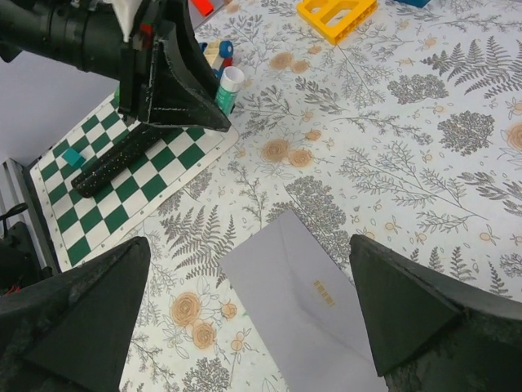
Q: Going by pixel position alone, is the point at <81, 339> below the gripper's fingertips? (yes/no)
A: Yes
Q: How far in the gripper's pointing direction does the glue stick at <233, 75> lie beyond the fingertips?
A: 7.9 in
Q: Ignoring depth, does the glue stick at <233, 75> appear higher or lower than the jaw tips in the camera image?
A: Higher
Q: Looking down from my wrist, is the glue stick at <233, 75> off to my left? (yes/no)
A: Yes
